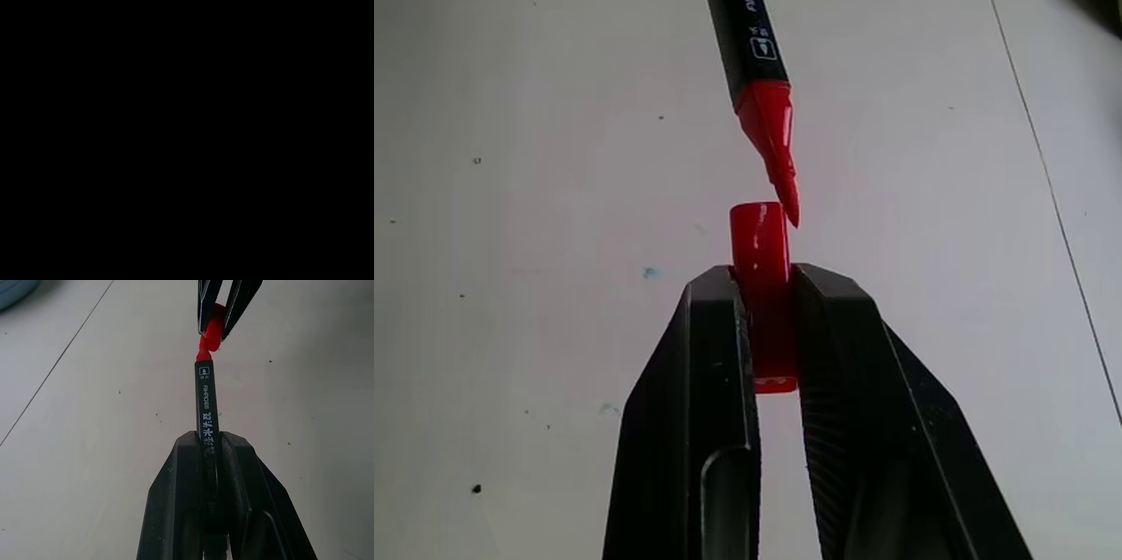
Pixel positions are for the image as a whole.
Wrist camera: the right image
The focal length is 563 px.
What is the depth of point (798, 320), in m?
0.090
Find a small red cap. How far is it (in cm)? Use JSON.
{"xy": [761, 269], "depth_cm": 9.5}
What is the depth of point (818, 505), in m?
0.072
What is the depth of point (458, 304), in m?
0.150
